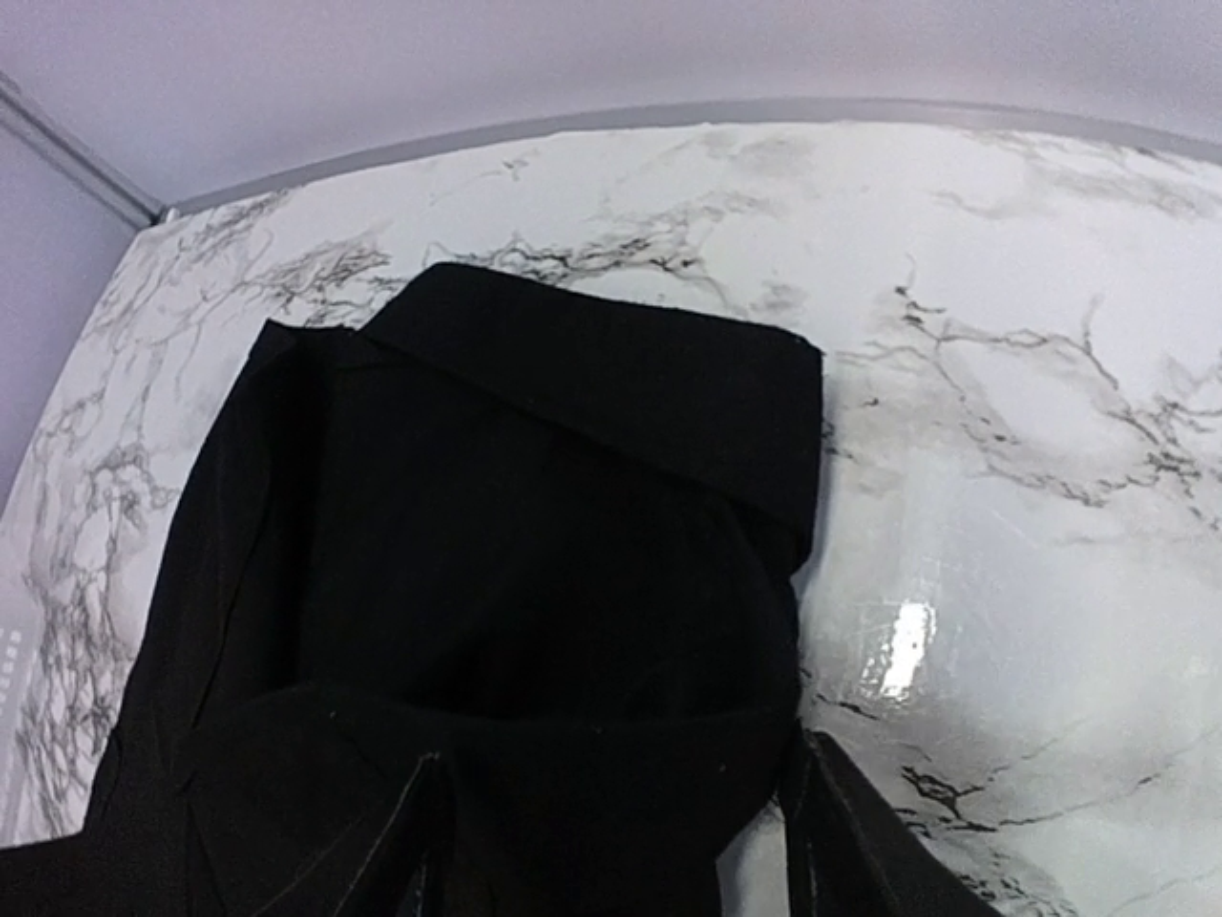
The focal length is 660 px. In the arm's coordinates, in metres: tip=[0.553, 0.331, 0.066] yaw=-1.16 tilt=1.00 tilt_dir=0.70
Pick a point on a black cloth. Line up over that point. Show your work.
Black cloth: pixel (468, 658)
Spot straight below the gripper: (649, 783)
Gap right in the picture: about -0.047 m
Gap up in the picture: about 0.028 m
Picture right, in the arm's axes = (cos(yaw), sin(yaw)) = (cos(-1.16), sin(-1.16)) = (0.399, -0.917)
Picture up, in the arm's axes = (-sin(yaw), cos(yaw)) = (0.917, 0.399)
Move = gap right * picture right + gap up * picture up = -0.047 * (0.399, -0.917) + 0.028 * (0.917, 0.399) = (0.007, 0.054) m
Target = tip + move = (0.553, 0.331) + (0.007, 0.054) = (0.560, 0.385) m
Length of the move = sqrt(0.007^2 + 0.054^2) = 0.054 m
Lined up to begin with (within 0.02 m)? 0.054 >= 0.02, so no
